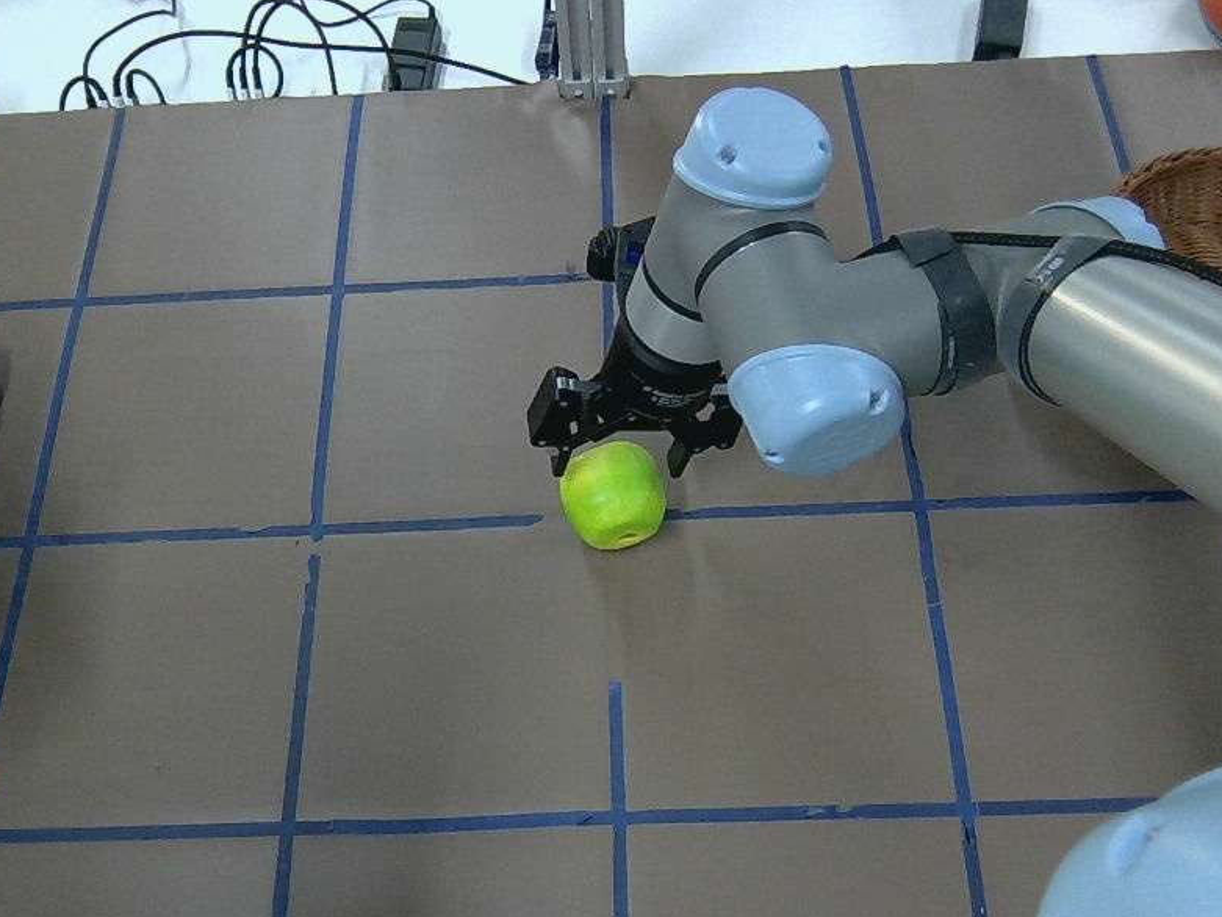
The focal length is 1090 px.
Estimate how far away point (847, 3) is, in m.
1.212
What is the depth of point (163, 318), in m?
0.991
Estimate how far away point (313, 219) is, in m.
1.034
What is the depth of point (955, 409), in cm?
90.8
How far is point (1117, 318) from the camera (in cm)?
46.1
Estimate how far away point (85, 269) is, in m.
1.023
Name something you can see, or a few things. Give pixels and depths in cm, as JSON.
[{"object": "aluminium frame post", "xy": [589, 7], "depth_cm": 97.3}]
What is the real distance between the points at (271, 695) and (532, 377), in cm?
34.1
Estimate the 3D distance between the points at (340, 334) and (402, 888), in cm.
48.6
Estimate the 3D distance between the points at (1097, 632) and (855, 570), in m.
0.185
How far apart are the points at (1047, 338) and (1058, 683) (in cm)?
39.4
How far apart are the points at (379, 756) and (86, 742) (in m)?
0.226
